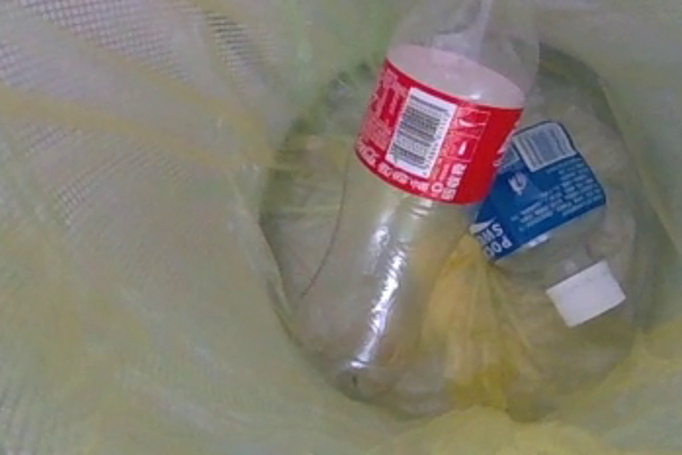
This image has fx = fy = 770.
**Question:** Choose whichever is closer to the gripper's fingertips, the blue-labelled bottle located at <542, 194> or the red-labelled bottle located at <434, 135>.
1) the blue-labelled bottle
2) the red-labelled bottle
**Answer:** 2)

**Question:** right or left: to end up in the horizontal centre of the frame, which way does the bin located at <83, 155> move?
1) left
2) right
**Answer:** 2)

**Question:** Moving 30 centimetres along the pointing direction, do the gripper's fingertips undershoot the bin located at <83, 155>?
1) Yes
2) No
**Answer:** 2)

